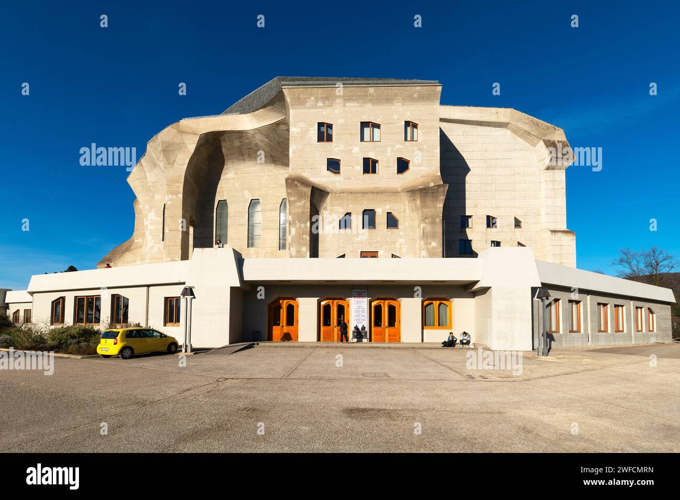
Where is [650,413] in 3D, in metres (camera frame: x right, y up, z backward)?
(6.40, -3.36, -8.39)

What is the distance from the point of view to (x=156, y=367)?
15.1 meters

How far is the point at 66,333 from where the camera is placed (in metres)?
21.9

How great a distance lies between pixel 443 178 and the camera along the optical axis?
3403cm

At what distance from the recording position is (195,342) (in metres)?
22.1

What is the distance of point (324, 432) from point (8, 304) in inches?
2050

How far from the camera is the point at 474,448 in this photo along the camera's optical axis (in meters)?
6.07

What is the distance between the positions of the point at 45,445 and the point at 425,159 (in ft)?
88.5

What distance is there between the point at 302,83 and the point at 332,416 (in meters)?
27.2

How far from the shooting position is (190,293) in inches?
750

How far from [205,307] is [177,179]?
15.0m

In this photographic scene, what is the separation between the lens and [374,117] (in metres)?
29.9

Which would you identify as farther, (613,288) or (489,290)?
(613,288)

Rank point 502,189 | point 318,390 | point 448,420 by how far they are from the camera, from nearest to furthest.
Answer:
point 448,420, point 318,390, point 502,189

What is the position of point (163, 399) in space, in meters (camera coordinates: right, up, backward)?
(-4.10, -3.48, -9.50)

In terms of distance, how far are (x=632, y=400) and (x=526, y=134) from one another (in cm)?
2936

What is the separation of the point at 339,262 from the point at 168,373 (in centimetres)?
1131

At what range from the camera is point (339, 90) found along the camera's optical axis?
29.8 metres

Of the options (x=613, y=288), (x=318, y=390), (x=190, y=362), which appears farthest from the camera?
(x=613, y=288)

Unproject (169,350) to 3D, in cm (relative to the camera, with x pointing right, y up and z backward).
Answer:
(-841, -495, -2009)

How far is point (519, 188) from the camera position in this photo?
34.0 meters

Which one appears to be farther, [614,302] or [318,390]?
[614,302]
